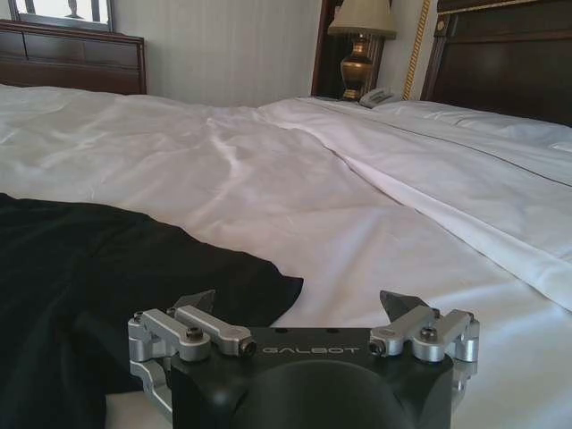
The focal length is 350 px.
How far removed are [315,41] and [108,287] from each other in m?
3.347

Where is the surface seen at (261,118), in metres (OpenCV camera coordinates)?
(-0.070, -0.337, 1.191)

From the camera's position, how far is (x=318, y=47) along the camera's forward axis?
307.6cm

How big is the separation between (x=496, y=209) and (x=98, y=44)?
268.6cm

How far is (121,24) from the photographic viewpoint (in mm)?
2676

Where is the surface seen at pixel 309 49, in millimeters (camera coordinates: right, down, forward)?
(252, -1524, 3159)

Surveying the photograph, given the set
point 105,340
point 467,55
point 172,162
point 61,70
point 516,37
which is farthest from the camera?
point 61,70

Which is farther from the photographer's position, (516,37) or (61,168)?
(516,37)

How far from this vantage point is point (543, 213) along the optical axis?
1.222 feet

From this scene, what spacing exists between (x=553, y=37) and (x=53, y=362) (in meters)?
1.667

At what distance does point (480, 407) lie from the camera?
212 mm

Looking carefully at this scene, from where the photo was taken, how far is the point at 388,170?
563 millimetres

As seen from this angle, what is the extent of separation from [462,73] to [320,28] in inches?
70.90

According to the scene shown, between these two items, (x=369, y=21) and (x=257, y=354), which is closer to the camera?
(x=257, y=354)

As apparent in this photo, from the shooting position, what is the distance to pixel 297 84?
3254mm

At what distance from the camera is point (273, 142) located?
0.746 m

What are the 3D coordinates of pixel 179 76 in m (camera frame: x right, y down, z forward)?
(-0.870, -1.193, 2.944)

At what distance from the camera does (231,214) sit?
0.428 m

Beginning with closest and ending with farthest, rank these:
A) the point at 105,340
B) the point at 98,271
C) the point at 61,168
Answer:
the point at 105,340, the point at 98,271, the point at 61,168

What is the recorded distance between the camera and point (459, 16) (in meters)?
1.595

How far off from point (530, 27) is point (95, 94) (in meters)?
1.600

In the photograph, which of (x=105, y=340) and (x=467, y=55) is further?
(x=467, y=55)

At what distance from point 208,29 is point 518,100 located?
7.930 ft
